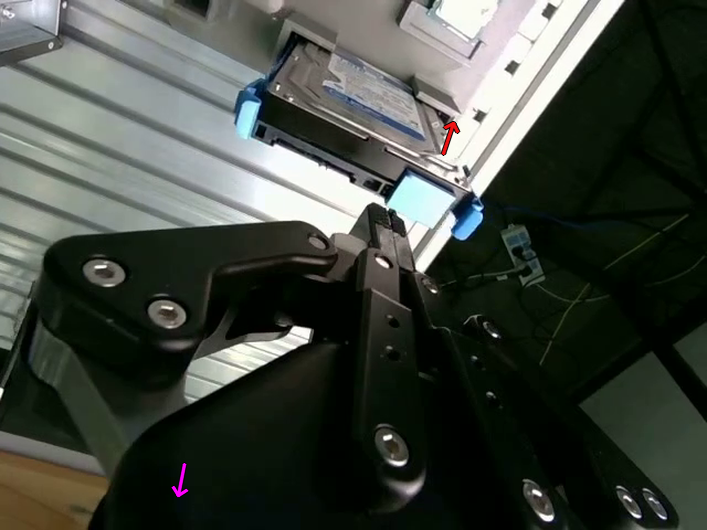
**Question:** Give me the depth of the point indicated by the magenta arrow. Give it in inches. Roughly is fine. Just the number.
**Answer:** 2

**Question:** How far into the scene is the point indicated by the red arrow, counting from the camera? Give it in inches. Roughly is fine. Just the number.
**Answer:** 12

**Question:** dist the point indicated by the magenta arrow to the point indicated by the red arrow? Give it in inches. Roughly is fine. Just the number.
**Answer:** 12

